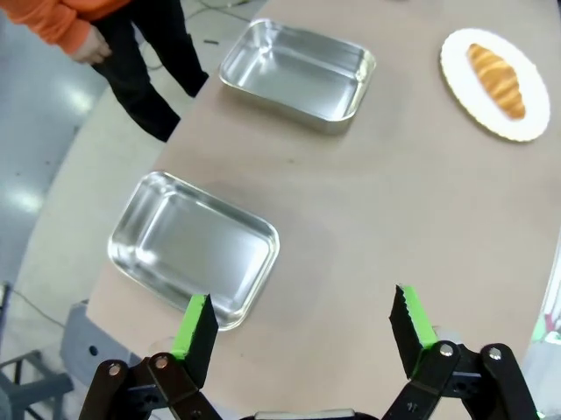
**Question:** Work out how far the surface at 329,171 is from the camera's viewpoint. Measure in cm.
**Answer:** around 40 centimetres

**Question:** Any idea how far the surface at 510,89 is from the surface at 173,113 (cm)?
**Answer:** around 119 centimetres

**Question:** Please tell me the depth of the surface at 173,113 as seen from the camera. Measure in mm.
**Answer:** around 1226 millimetres

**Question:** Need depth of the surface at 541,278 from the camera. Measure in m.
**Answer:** around 0.35 metres

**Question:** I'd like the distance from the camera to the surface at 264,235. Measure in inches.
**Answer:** around 15 inches

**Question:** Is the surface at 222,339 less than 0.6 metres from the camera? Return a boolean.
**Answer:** true

